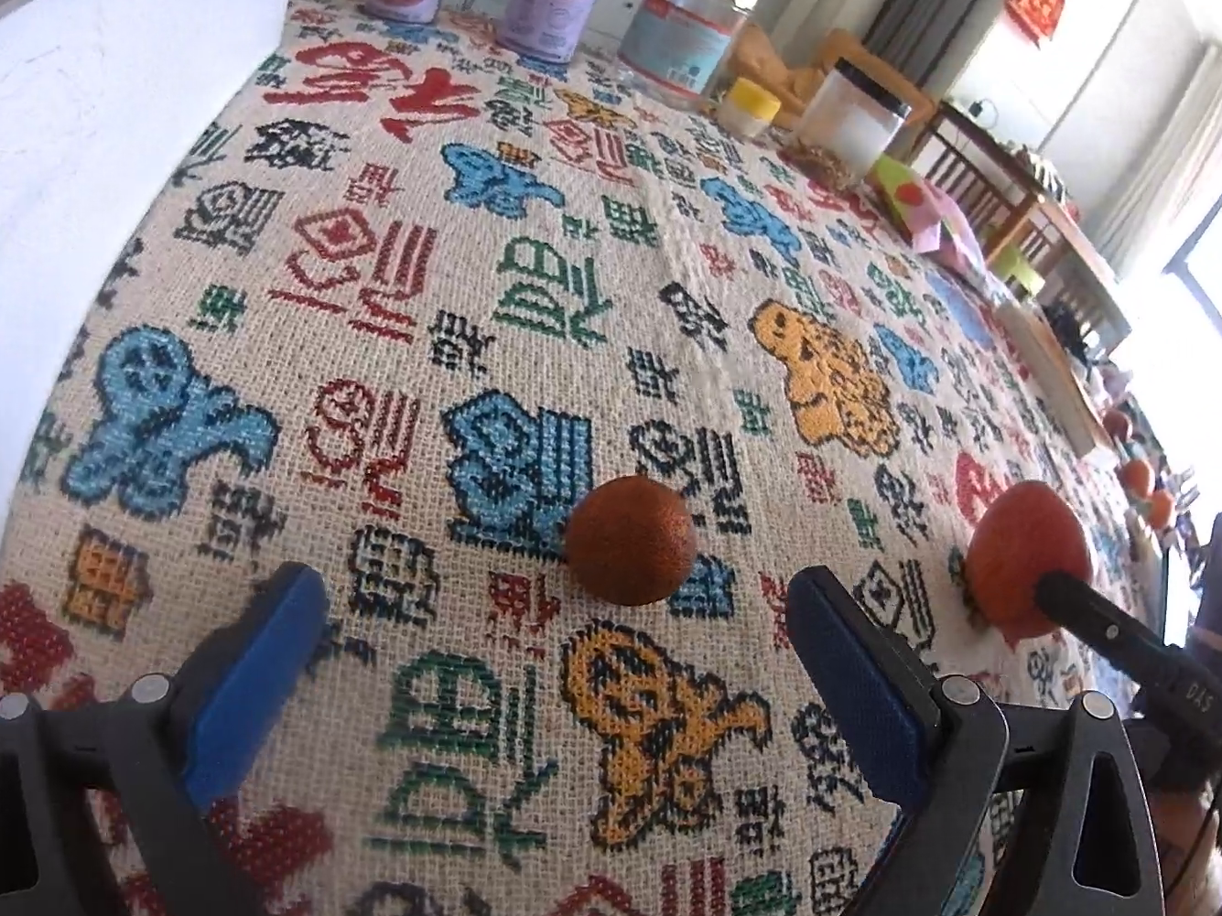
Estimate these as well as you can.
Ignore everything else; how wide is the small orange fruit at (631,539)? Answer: 3.1 cm.
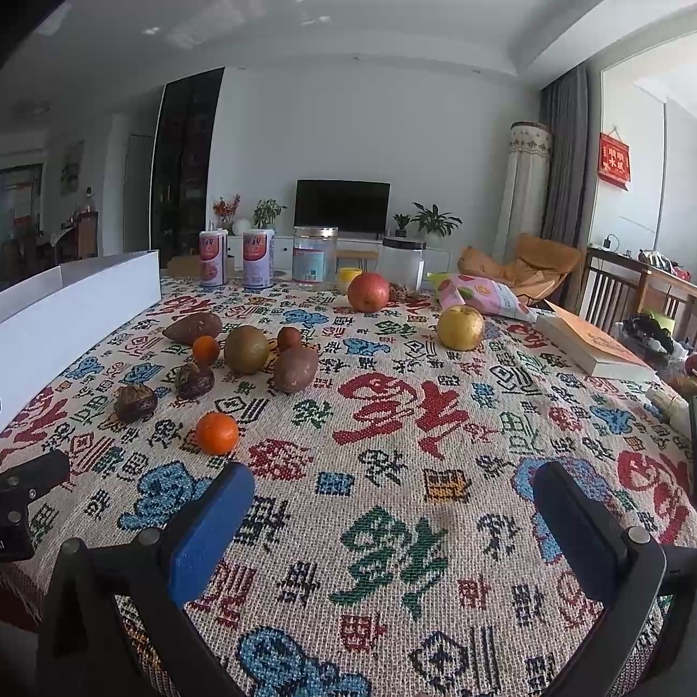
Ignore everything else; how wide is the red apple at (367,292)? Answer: 6.9 cm.
